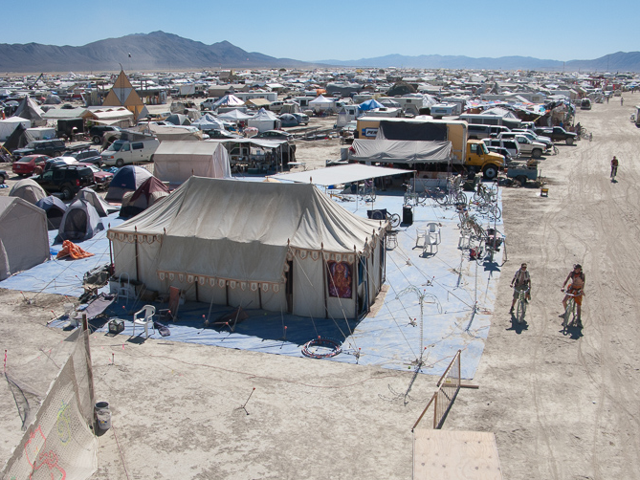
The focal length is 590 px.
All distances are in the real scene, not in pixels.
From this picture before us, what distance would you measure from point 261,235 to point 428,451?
7953 millimetres

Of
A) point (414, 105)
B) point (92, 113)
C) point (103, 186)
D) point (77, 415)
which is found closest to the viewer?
point (77, 415)

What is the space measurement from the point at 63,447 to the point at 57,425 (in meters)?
0.38

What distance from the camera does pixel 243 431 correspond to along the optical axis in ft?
31.1

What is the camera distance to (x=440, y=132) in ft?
94.2

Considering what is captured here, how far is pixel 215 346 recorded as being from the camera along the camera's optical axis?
12592 millimetres

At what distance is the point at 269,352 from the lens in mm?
12279

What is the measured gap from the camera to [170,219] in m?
15.1

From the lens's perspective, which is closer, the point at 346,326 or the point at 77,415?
the point at 77,415

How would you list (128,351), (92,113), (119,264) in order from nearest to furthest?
(128,351), (119,264), (92,113)

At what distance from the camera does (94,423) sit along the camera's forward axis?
9441 mm

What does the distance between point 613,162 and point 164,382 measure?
26.5m

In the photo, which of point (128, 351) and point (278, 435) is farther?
point (128, 351)

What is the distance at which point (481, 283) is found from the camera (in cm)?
1608

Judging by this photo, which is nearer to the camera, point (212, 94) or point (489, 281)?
point (489, 281)

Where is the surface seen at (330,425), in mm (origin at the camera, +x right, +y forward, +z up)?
(172, 9694, -3040)

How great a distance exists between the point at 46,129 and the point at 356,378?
121 ft

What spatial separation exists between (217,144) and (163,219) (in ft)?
45.6

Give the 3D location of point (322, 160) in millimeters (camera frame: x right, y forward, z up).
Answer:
(168, 35246, 4745)

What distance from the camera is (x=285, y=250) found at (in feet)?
44.6

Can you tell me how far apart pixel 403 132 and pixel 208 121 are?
60.8 feet

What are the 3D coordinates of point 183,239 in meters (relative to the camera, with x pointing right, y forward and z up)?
(-3.35, 14.46, 0.01)

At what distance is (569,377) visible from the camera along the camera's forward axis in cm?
1123
